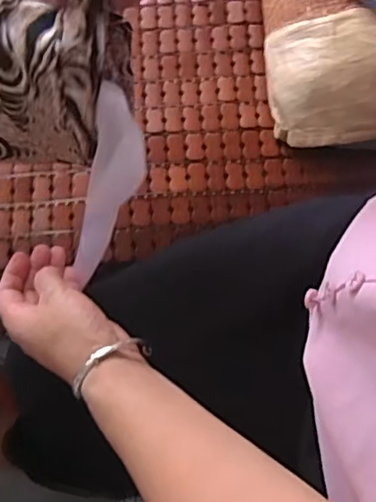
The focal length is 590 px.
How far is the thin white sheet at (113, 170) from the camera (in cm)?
43.8
